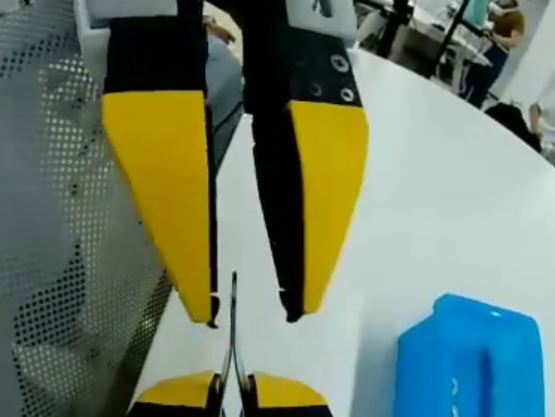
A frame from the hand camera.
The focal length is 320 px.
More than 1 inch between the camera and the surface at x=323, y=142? yes
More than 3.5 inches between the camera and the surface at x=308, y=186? no
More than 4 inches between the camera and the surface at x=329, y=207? no
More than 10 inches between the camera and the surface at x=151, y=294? no
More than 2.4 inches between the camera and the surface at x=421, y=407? yes
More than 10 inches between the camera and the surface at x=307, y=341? no
